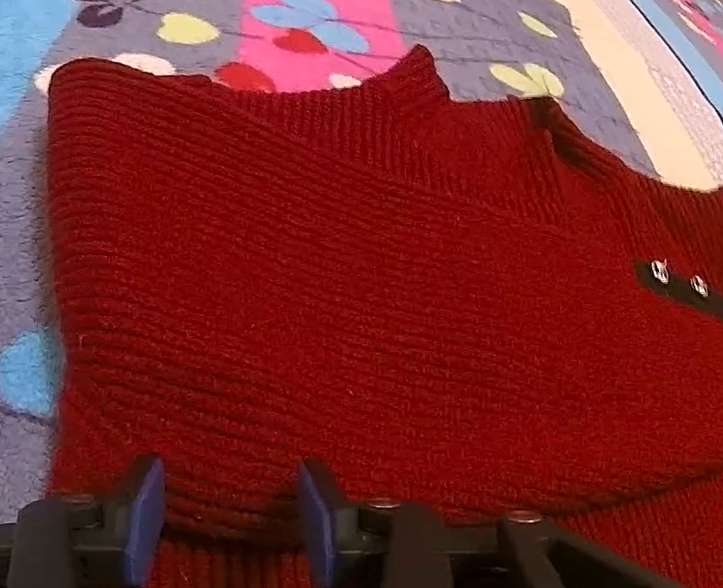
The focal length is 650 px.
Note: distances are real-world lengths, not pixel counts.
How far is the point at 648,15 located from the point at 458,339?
75.2cm

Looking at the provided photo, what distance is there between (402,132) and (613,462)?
0.180m

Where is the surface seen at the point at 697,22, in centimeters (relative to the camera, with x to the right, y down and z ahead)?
(59.4, -45.5, 92.6)

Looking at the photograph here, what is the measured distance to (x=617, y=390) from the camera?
0.246 m

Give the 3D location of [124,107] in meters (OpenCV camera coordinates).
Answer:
(-0.086, -0.070, 0.221)

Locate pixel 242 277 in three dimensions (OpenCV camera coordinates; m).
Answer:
(-0.038, -0.005, 0.202)

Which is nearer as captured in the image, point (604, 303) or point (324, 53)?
point (604, 303)

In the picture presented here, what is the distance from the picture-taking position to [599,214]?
345 millimetres

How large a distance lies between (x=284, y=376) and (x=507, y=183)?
0.641ft

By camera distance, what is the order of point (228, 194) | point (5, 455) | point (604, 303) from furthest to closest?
point (604, 303), point (228, 194), point (5, 455)

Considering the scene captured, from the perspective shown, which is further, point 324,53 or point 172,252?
point 324,53

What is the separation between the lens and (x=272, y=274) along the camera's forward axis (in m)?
0.210

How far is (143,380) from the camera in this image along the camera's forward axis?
0.163 metres

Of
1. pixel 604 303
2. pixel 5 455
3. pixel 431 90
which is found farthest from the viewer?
pixel 431 90

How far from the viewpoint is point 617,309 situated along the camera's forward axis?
28.4cm

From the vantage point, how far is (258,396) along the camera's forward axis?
0.175 metres

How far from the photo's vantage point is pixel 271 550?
16.2 centimetres

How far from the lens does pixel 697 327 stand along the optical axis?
0.306 metres

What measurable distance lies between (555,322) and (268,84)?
193 mm

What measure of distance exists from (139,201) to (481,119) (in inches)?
9.14

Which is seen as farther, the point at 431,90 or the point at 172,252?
the point at 431,90

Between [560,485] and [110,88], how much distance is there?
217mm

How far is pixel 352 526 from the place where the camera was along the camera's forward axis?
0.101 meters
